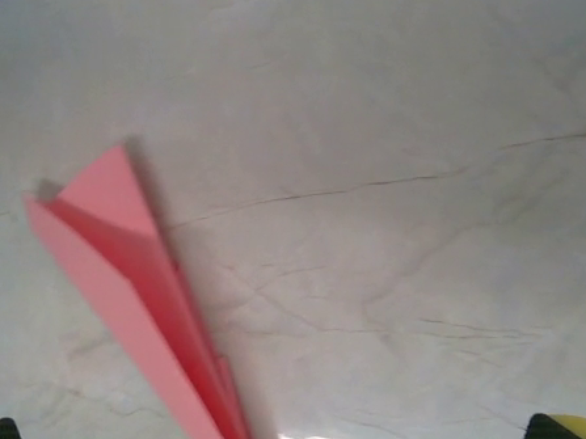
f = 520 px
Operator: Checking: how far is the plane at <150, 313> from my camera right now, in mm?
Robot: That's 217 millimetres.
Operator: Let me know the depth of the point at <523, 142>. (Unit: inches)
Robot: It's 6.5 inches away.
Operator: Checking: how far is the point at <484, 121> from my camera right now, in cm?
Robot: That's 17.0 centimetres.
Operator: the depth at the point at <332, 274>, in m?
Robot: 0.190 metres from the camera.
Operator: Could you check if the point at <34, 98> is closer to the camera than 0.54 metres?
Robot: Yes.
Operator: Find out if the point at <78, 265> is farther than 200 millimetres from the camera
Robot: Yes.
